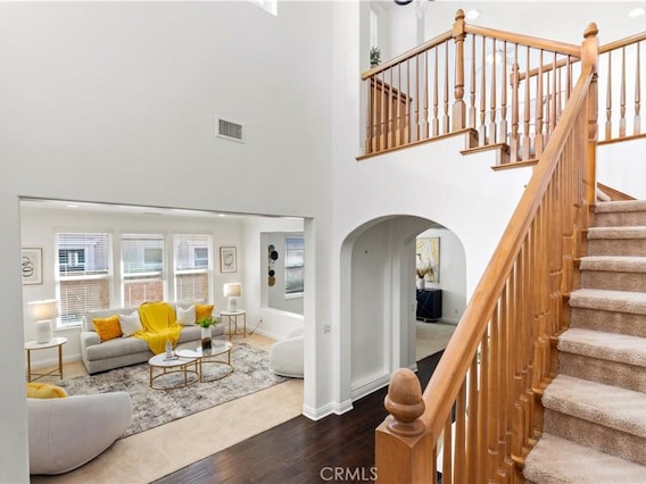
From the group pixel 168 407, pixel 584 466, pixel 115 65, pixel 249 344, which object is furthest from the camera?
pixel 249 344

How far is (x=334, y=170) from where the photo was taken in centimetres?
411

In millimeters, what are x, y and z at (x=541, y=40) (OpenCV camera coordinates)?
(1508, -1391, 2418)

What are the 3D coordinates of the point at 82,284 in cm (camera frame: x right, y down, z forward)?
(-423, 75, 612)

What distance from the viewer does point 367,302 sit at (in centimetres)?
475

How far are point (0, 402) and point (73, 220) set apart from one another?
4.79m

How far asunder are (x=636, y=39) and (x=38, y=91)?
4.17 m

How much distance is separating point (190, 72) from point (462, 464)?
3.15 metres

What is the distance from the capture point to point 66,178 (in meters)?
2.25

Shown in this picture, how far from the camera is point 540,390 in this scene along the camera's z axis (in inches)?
56.4

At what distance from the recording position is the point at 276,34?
11.7ft

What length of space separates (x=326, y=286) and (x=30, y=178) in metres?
2.88

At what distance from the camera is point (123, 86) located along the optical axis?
2508 mm

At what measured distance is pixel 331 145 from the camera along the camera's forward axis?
411cm

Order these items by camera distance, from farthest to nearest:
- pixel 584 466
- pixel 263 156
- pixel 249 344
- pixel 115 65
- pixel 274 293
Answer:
pixel 274 293, pixel 249 344, pixel 263 156, pixel 115 65, pixel 584 466

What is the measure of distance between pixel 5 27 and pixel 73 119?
22.0 inches

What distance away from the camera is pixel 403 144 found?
339cm

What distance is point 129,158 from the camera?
2.53 metres

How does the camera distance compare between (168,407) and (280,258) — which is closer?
(168,407)

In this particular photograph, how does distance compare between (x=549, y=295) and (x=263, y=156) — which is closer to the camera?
(x=549, y=295)

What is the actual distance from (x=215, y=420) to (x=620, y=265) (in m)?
4.03

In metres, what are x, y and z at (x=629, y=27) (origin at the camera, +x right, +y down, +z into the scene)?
(4.45, -3.11, 5.10)

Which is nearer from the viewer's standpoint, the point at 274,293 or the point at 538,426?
the point at 538,426
